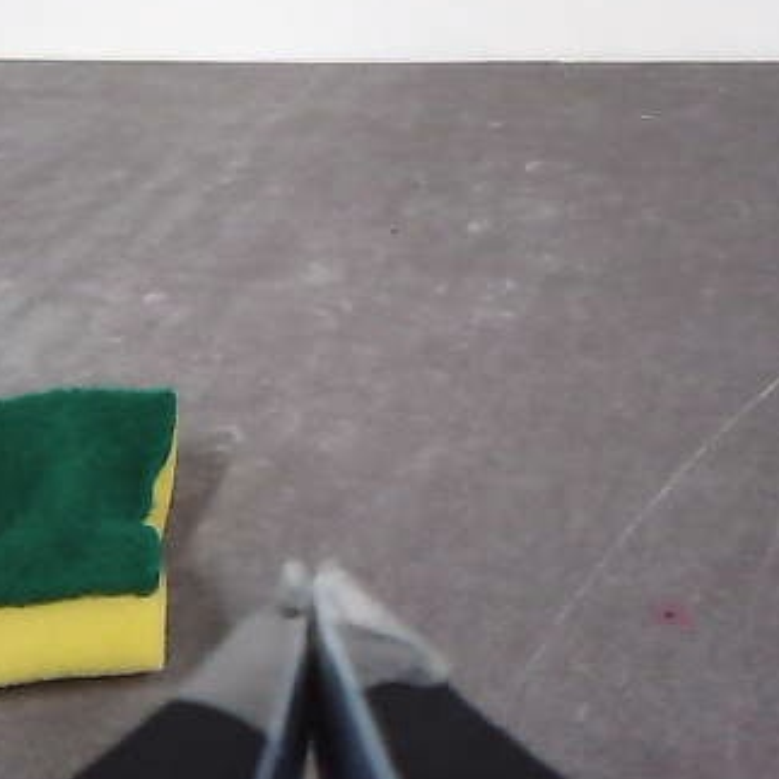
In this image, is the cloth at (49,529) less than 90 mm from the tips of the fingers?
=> No
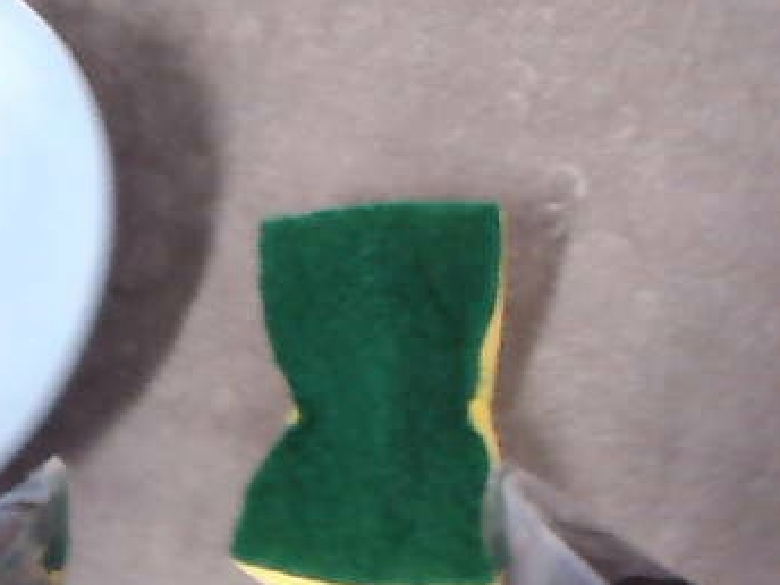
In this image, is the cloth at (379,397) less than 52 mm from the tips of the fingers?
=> No
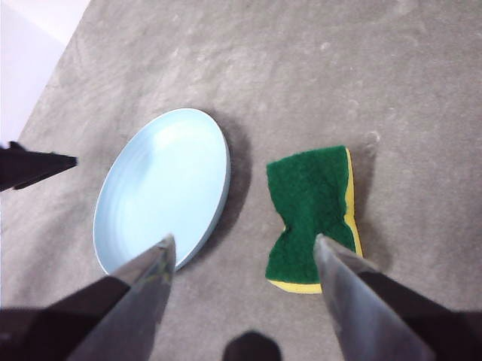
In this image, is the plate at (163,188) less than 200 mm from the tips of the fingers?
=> No
